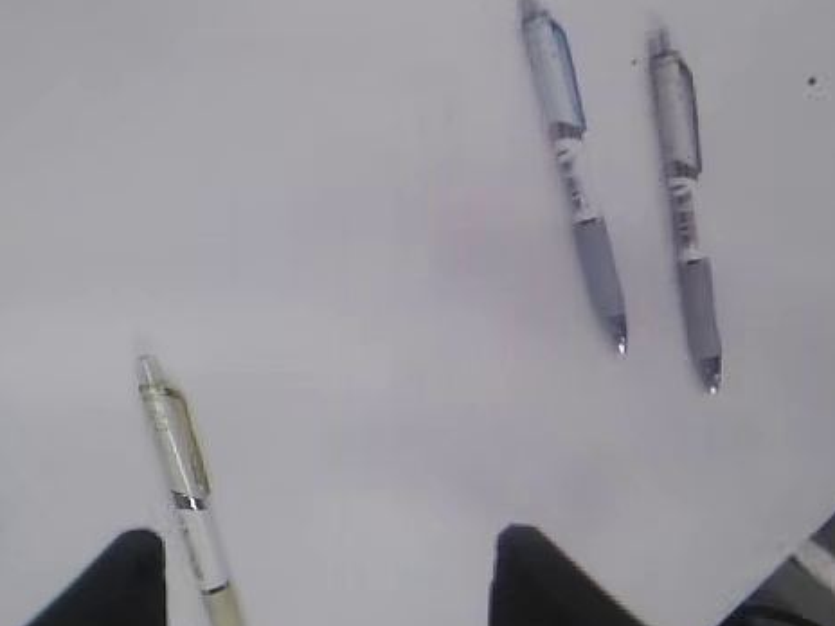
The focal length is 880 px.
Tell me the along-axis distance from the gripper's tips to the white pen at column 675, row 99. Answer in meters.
Close to 0.265 m.
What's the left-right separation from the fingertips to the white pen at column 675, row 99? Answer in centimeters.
Around 13.9 cm right.
